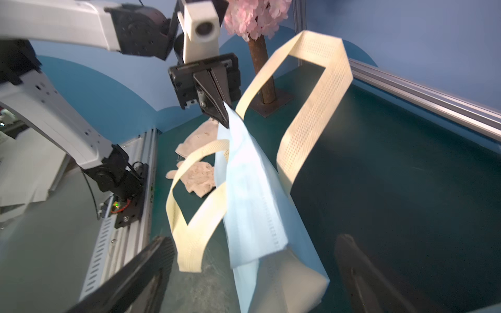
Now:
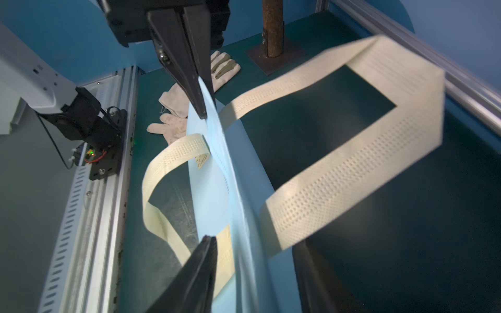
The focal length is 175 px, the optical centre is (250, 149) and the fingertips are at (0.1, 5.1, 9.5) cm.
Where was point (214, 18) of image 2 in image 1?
[230, 76]
